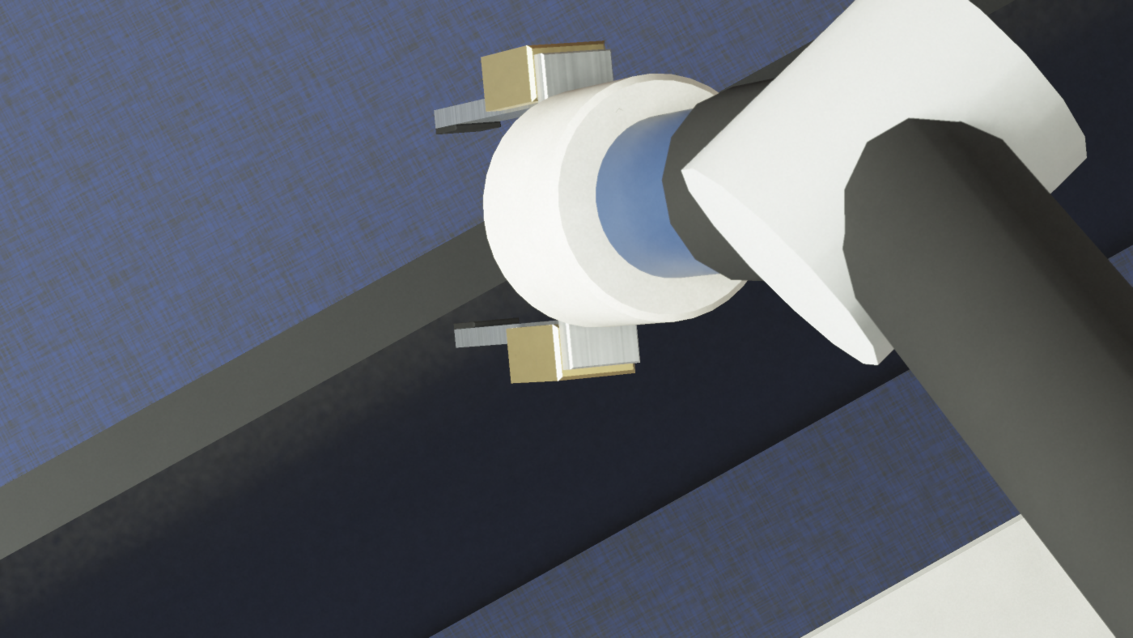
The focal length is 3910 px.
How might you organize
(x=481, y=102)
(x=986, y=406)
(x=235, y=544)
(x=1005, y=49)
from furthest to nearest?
1. (x=235, y=544)
2. (x=481, y=102)
3. (x=1005, y=49)
4. (x=986, y=406)

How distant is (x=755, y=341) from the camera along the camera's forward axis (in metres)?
1.716

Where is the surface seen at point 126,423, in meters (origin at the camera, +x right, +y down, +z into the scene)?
(-0.137, 0.032, 1.220)

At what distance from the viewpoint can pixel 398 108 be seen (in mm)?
2251

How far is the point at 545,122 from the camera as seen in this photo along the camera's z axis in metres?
1.028

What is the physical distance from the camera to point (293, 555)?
156.8 cm

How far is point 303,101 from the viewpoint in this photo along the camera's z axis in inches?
88.65

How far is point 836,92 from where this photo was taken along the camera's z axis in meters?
0.882

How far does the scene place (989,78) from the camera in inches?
34.57

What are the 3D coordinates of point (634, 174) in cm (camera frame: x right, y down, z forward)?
(1.7, -3.6, 98.5)

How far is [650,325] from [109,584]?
242 millimetres

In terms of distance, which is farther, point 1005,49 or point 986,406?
point 1005,49

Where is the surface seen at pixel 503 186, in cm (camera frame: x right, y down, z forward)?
(-1.7, -3.5, 103.6)

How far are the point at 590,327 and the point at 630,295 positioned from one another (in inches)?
1.96

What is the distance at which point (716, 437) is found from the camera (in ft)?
6.603

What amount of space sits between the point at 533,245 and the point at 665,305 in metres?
0.038

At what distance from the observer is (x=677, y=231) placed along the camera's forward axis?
0.961 metres

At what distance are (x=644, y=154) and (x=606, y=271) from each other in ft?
0.135

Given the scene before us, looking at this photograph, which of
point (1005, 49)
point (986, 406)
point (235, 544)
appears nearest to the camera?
point (986, 406)

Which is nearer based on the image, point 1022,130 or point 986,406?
point 986,406

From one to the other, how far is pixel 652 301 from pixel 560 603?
47.31 inches

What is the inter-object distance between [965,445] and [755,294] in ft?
2.199
